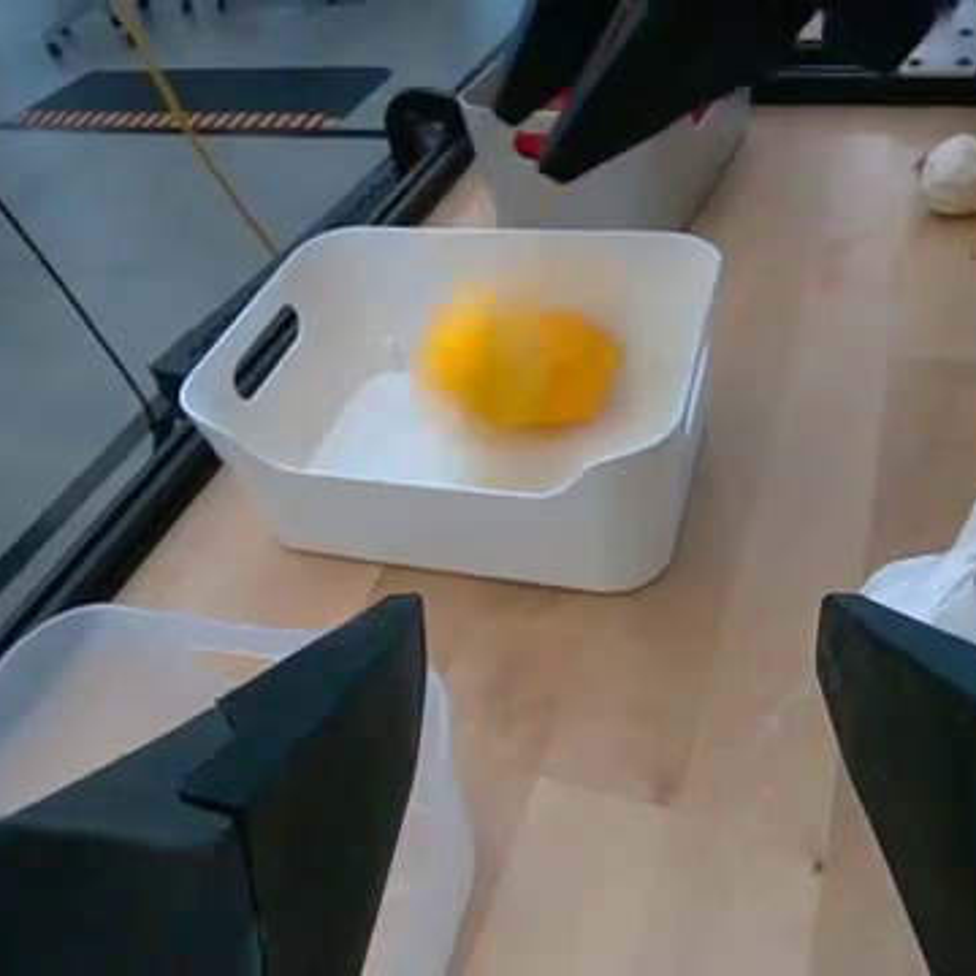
[request] To slide the garlic bulb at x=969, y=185 toward the lemon, which way do I push it, left or right, from the camera's view?
[reply] left
[request] With the camera turning leftward, would whatever is at the centre of the current view leave the shot earlier or later than the garlic bulb?
[reply] later
